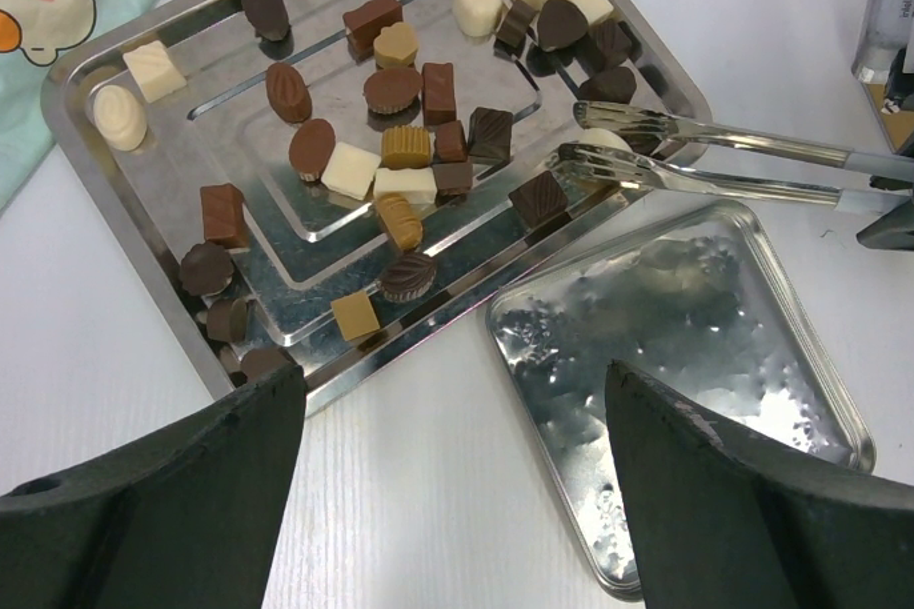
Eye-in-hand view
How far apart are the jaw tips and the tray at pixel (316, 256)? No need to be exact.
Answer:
21 cm.
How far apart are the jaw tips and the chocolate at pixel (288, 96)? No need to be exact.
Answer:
25 cm.
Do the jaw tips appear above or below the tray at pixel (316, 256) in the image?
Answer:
Below.
